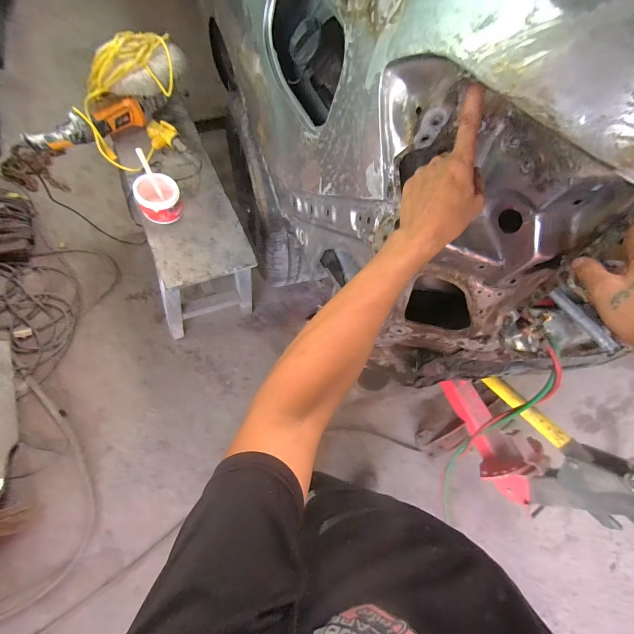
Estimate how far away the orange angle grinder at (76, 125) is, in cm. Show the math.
Edges: (24, 142), (143, 107)
Actual span ~ 35.2 cm
Apparent span = sqrt((143 - 24)**2 + (142 - 107)**2) = 124 px
Focal length ~ 290 px
Depth = focal length * actual span / apparent span = 290 * 35.2 / 124 = 82.3 cm
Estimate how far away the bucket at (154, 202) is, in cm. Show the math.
Edges: (157, 173), (157, 224)
Actual span ~ 13.8 cm
Apparent span = 224 - 173 = 51 px
Depth = focal length * actual span / apparent span = 290 * 13.8 / 51 = 78.5 cm
